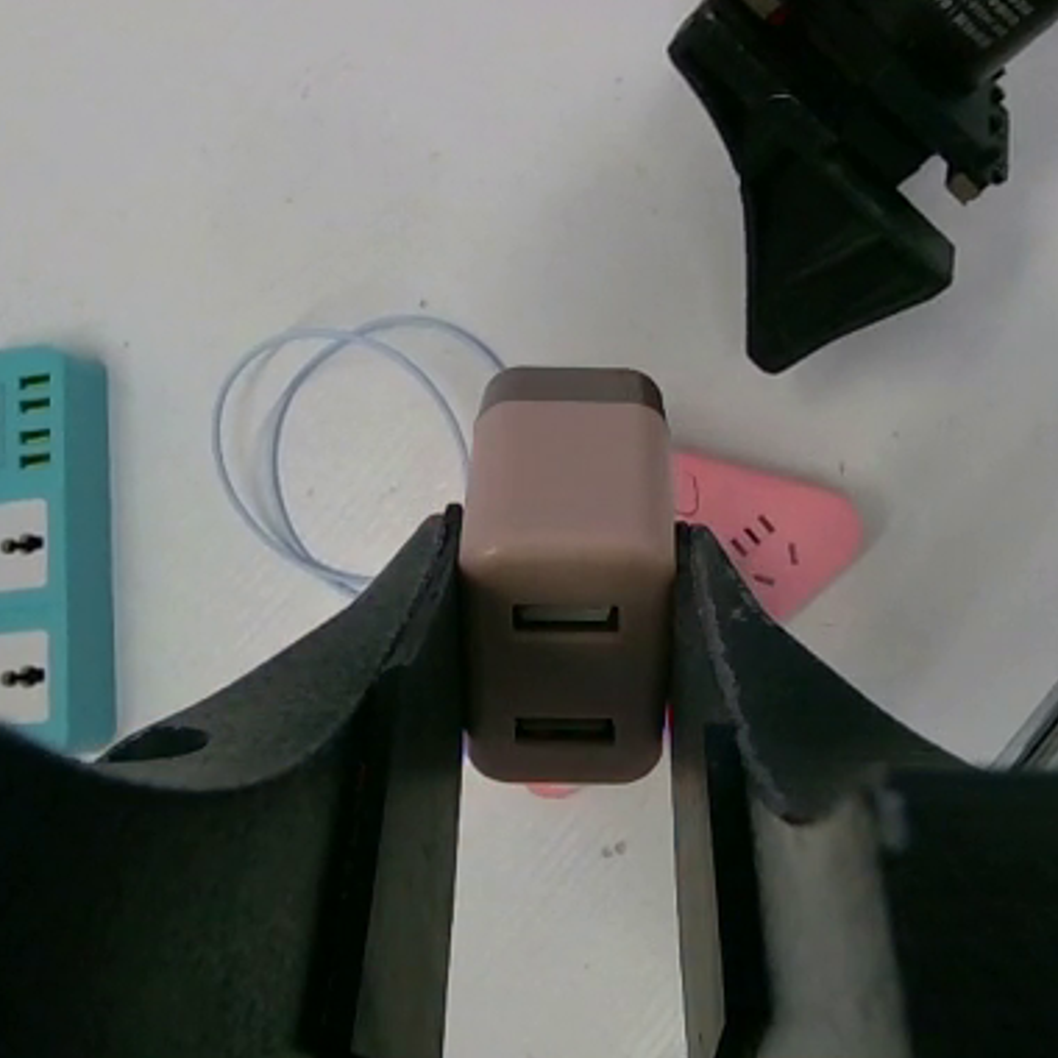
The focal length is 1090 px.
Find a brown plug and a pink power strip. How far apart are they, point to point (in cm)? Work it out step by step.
Brown plug: at (566, 535), depth ≈ 12.9 cm
Pink power strip: at (778, 530), depth ≈ 38.5 cm
Gap in the image plane ≈ 6.6 cm
Depth gap = 38.5 - 12.9 = 25.6 cm
Straight-line distance = √(gap in the image plane² + depth gap²) = √(6.6² + 25.6²) = 26.4 cm
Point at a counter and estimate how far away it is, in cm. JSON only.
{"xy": [243, 76], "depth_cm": 47.1}
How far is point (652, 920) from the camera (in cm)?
39.7
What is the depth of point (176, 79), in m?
0.47
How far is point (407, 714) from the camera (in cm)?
9.3
